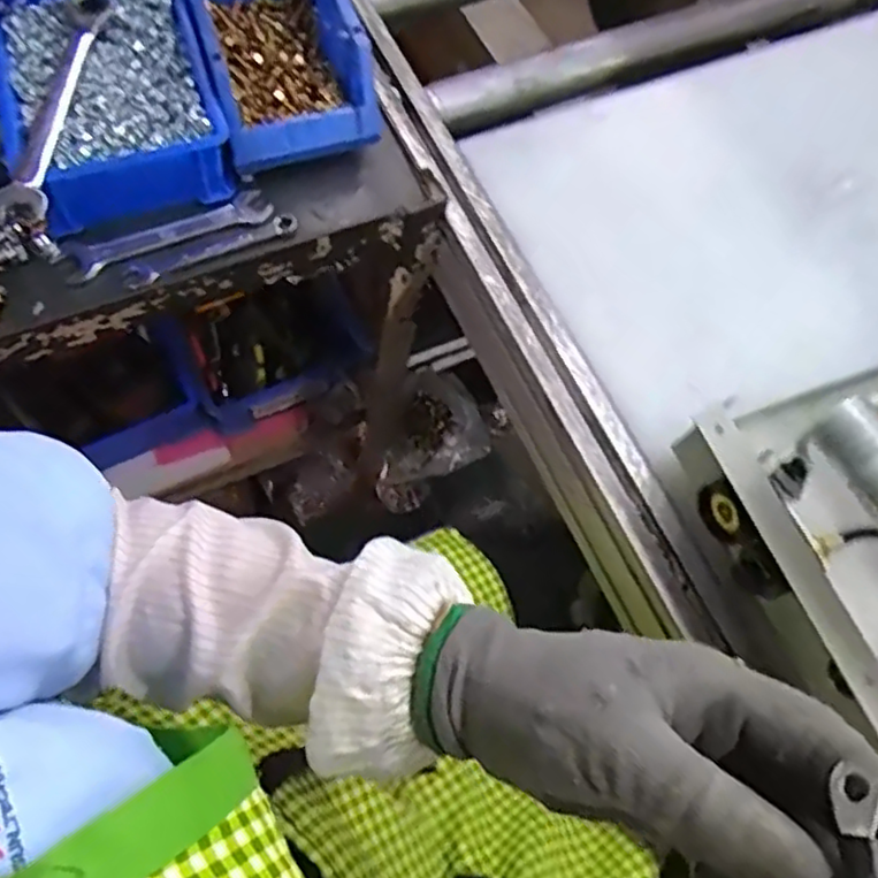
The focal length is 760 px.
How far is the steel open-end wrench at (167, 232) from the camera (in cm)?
55.8
